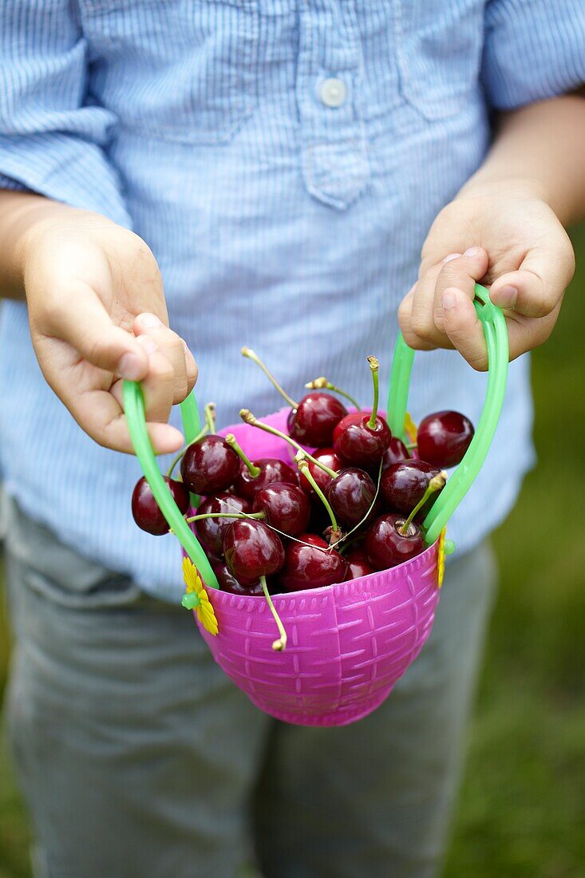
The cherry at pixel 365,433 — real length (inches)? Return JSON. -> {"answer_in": 1.7}
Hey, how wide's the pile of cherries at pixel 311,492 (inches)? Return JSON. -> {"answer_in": 5.3}
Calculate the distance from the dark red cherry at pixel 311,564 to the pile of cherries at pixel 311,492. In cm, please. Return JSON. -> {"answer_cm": 4.7}
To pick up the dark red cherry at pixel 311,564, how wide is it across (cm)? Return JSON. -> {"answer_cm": 2.5}
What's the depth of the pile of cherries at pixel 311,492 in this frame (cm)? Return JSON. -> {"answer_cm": 60.3}
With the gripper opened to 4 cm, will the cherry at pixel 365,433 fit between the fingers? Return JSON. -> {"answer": true}
